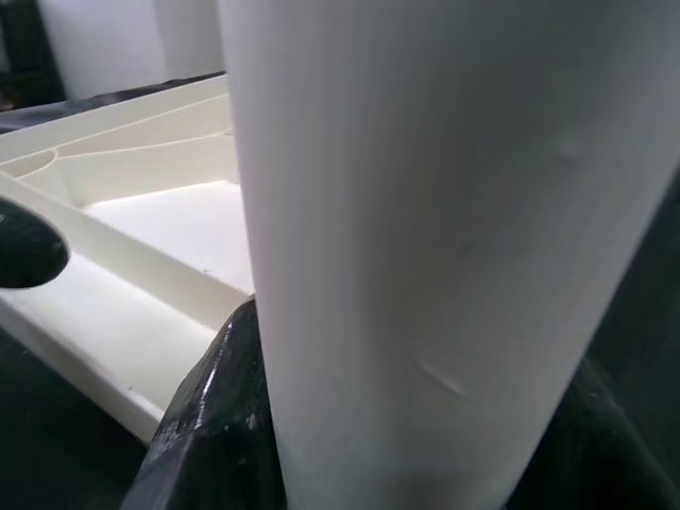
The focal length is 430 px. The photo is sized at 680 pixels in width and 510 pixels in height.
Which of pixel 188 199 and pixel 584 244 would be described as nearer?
pixel 584 244

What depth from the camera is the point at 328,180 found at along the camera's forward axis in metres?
0.048

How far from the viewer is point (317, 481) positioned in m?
0.059

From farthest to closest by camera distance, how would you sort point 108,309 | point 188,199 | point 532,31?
point 188,199 > point 108,309 > point 532,31

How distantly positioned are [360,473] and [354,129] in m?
0.043

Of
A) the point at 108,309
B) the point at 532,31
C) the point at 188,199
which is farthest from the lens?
the point at 188,199

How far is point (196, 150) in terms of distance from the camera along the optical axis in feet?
0.932

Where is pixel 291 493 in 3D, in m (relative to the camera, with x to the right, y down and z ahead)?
(-0.007, 0.036, 0.063)

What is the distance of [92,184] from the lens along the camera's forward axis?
264 millimetres

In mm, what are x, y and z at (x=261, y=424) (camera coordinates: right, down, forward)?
(-10, 24, 58)

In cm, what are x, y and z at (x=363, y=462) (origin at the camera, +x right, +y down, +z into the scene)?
(0.3, 2.7, 5.5)

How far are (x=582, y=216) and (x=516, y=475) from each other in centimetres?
3.7

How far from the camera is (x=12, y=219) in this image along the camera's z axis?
89 mm

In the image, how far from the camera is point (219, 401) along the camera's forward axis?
5.8 centimetres

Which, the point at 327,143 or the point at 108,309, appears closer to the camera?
the point at 327,143

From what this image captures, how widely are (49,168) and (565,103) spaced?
0.950 feet

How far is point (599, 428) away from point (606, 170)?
3.4 centimetres

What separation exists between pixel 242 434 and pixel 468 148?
45mm

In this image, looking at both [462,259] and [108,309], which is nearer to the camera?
[462,259]

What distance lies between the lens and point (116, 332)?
6.14 inches

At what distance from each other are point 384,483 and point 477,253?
0.032 m

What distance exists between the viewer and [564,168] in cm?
4.6

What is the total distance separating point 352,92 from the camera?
4.3cm
